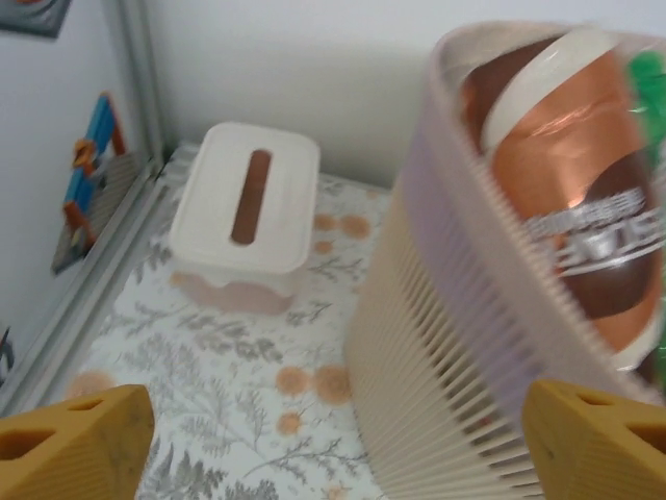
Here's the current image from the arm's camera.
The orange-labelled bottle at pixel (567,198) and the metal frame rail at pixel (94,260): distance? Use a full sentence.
Between the orange-labelled bottle at pixel (567,198) and the metal frame rail at pixel (94,260), the distance is 48.8 centimeters.
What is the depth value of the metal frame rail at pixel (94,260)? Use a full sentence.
The depth at the metal frame rail at pixel (94,260) is 47.0 centimeters.
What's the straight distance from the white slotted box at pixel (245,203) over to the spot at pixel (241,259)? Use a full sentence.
The spot at pixel (241,259) lies at a distance from the white slotted box at pixel (245,203) of about 6.8 centimeters.
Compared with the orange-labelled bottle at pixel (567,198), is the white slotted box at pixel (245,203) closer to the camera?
no
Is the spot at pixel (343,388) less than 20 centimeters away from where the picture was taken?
no
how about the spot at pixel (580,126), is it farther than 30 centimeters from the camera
no
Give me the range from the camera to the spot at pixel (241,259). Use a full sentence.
The spot at pixel (241,259) lies at roughly 36.1 centimeters from the camera.
